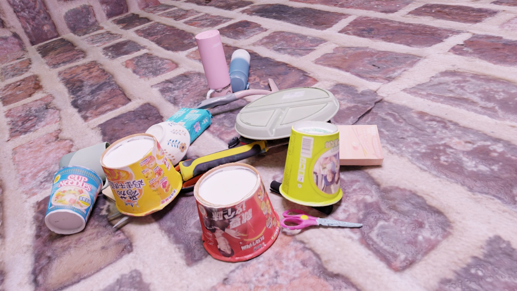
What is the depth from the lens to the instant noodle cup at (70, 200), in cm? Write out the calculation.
Opposite edges: (81, 166), (66, 234)
Physical size parallel to the image plane ≈ 13.8 cm
Apparent size = √((81 − 66)² + (234 − 166)²) = 70 px
Focal length ≈ 370 px
Depth = focal length × physical size ÷ apparent size = 370 × 13.8 ÷ 70 = 72.9 cm
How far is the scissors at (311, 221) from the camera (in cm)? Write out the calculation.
Opposite edges: (280, 224), (362, 224)
Physical size parallel to the image plane ≈ 13.6 cm
Apparent size = 362 − 280 = 82 px
Depth = focal length × physical size ÷ apparent size = 370 × 13.6 ÷ 82 = 61.4 cm
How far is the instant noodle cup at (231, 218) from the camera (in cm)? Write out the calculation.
Opposite edges: (236, 162), (236, 261)
Physical size parallel to the image plane ≈ 16.4 cm
Apparent size = 261 − 162 = 99 px
Depth = focal length × physical size ÷ apparent size = 370 × 16.4 ÷ 99 = 61.3 cm
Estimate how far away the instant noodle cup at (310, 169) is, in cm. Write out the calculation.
Opposite edges: (310, 121), (310, 206)
Physical size parallel to the image plane ≈ 14.8 cm
Apparent size = 206 − 121 = 85 px
Depth = focal length × physical size ÷ apparent size = 370 × 14.8 ÷ 85 = 64.4 cm
